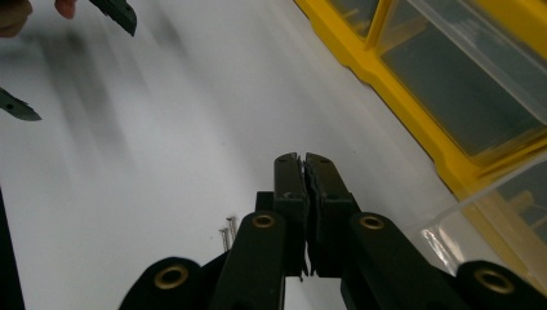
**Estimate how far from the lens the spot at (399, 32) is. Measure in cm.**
That's 18.6 centimetres.

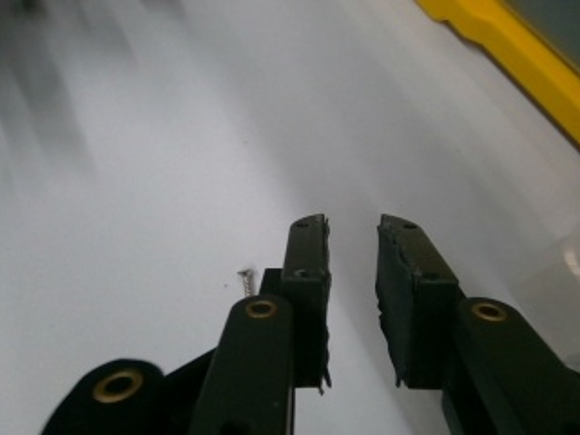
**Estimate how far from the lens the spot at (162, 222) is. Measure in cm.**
That's 19.4 centimetres.

